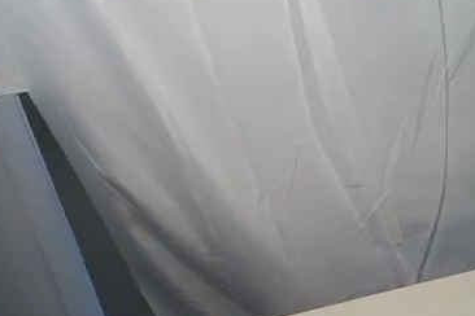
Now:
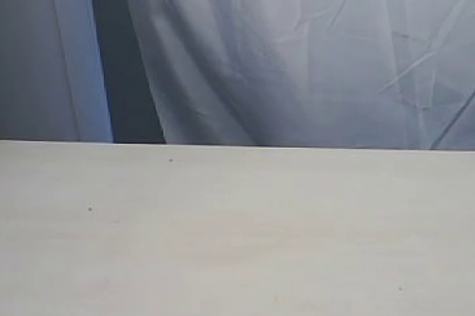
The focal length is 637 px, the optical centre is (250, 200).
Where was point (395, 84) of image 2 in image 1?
[363, 229]
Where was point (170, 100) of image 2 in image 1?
[162, 298]
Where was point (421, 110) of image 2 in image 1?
[395, 246]
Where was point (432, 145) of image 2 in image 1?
[417, 276]
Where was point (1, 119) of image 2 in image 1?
out of view
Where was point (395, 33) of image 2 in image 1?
[347, 185]
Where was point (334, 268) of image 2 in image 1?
out of view
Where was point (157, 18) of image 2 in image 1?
[132, 228]
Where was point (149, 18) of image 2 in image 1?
[125, 230]
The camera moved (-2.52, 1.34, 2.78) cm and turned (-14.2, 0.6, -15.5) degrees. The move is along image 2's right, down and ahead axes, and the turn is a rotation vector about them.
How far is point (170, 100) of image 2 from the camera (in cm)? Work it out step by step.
Match in image 1: (162, 298)
Lens distortion: small
With the camera's turn undone = (162, 298) rotated by (14.2, -0.6, 15.5) degrees = (154, 113)
Shift in x = 154 - 170 = -16 px
Pixels from centre = 154 - 250 = -96 px
Depth = (focal length * move right - pixels from centre * move ahead) / shift = (637 * (-2.52) - (-96) * 2.78) / (-16) = (-1605.24 - (-266.88)) / (-16) = -1338.36 / (-16) = 83.6 cm
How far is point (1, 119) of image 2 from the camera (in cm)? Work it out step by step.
Match in image 1: out of view, so can't triangulate
Estimated depth ~ 91.2 cm
